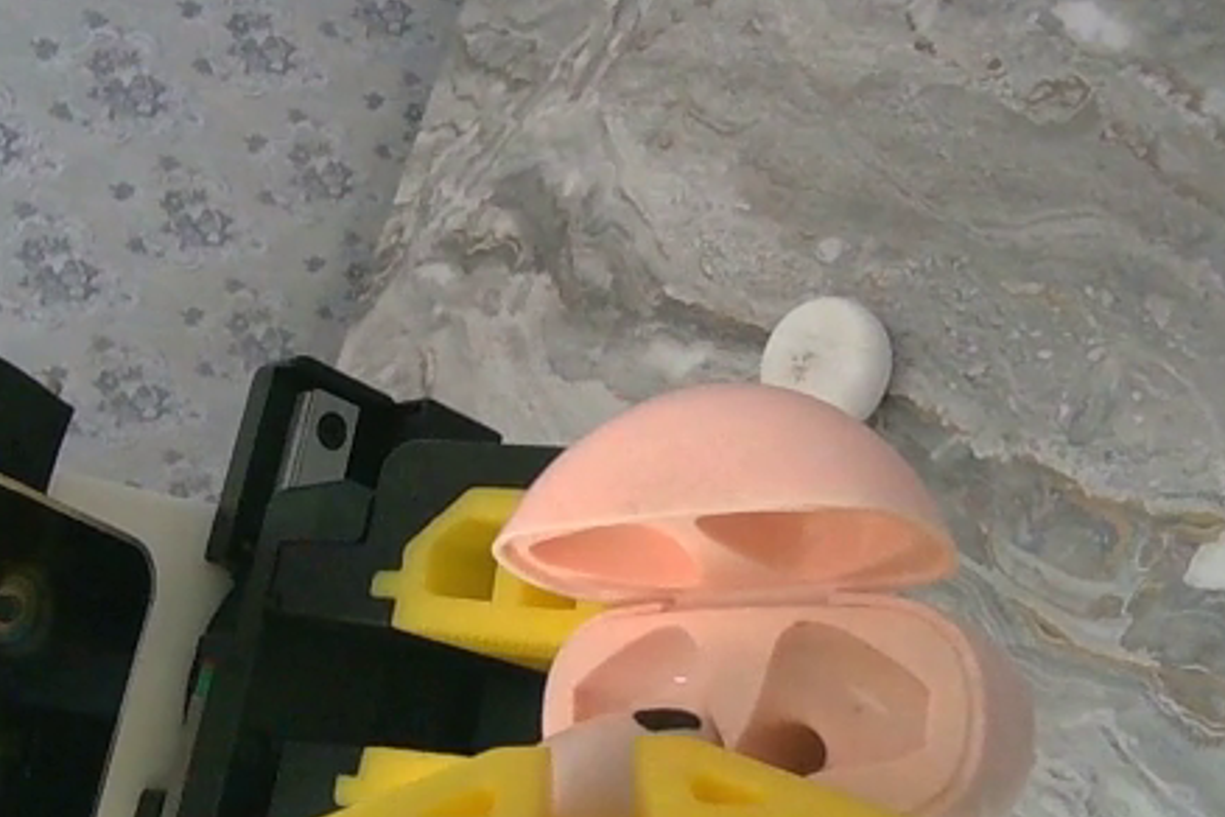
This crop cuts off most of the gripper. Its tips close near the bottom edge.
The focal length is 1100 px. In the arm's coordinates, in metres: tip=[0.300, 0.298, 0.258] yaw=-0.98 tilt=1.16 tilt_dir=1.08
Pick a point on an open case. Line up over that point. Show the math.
Open case: pixel (804, 658)
Going straight down, the gripper lands at: (595, 792)
Error right in the picture ≈ 0.008 m
Error up in the picture ≈ 0.012 m
Picture right, in the arm's axes = (cos(yaw), sin(yaw)) = (cos(-0.98), sin(-0.98)) = (0.557, -0.830)
Picture up, in the arm's axes = (-sin(yaw), cos(yaw)) = (0.830, 0.557)
Move = error right × picture right + error up × picture up = 0.008 × (0.557, -0.830) + 0.012 × (0.830, 0.557) = (0.014, 0.000) m
Goal = tip + move = (0.300, 0.298) + (0.014, 0.000) = (0.314, 0.298) m
Distance to move = √(0.014² + 0.000²) = 0.014 m
Lined up already (within 0.02 m)? 0.014 < 0.02, so yes
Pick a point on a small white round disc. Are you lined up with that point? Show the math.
Small white round disc: pixel (826, 351)
Going straight down, the gripper lands at: (595, 792)
Error right in the picture ≈ -0.110 m, after correcting for the viewing angle (in raw pixels, the point is right of the landing spot)
Error up in the picture ≈ 0.172 m
Picture right, in the arm's axes = (cos(yaw), sin(yaw)) = (cos(-0.98), sin(-0.98)) = (0.557, -0.830)
Picture up, in the arm's axes = (-sin(yaw), cos(yaw)) = (0.830, 0.557)
Move = error right × picture right + error up × picture up = -0.110 × (0.557, -0.830) + 0.172 × (0.830, 0.557) = (0.081, 0.187) m
Goal = tip + move = (0.300, 0.298) + (0.081, 0.187) = (0.381, 0.485) m
Distance to move = √(0.081² + 0.187²) = 0.204 m
Lined up (within 0.02 m)? 0.204 ≥ 0.02, so no
